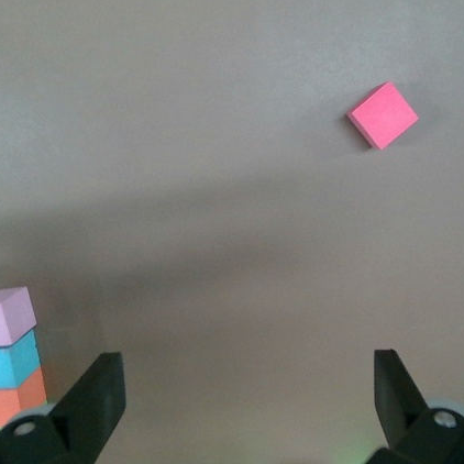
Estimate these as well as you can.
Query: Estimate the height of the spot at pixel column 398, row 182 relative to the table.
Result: Roughly 0 millimeters
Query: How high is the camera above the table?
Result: Roughly 587 millimeters
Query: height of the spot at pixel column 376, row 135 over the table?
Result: Roughly 60 millimeters
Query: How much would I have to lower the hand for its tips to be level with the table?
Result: Roughly 438 millimeters
